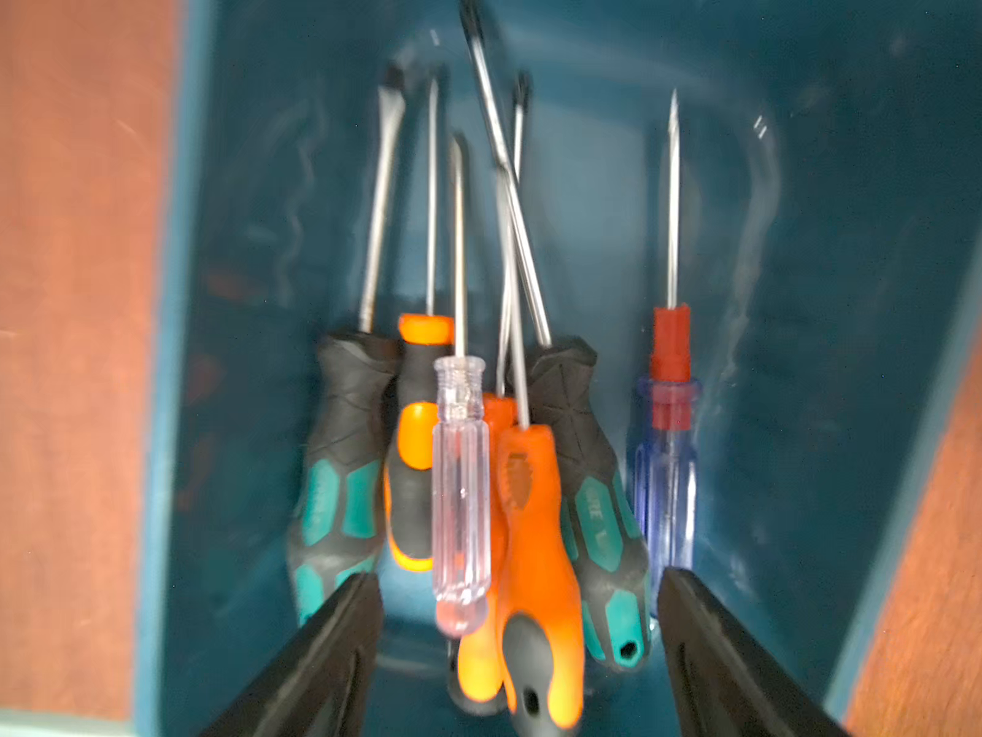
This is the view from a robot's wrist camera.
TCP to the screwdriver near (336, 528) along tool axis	2.8 cm
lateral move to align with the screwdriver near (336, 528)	5.9 cm to the left
